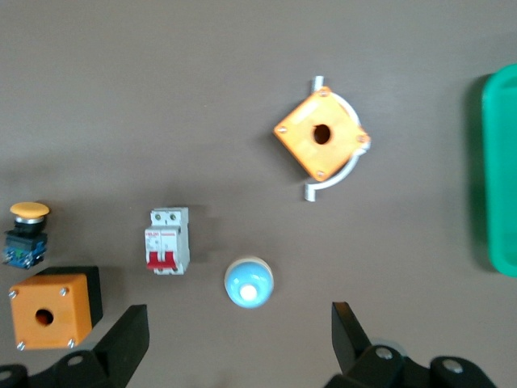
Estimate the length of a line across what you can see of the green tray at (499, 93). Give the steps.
Physical size ≈ 24.5 cm
Edges: (499, 70), (499, 271)
Size in pixels = 271 - 70 = 201 px
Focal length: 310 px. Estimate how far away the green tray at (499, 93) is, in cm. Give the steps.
Distance from the camera = focal length * physical size / size in pixels = 310 * 24.5 / 201 = 37.8 cm
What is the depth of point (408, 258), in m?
0.420
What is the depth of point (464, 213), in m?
0.412
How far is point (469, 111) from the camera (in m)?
0.394
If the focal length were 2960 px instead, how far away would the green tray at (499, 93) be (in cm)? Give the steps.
Distance from the camera = focal length * physical size / size in pixels = 2960 * 24.5 / 201 = 360.8 cm
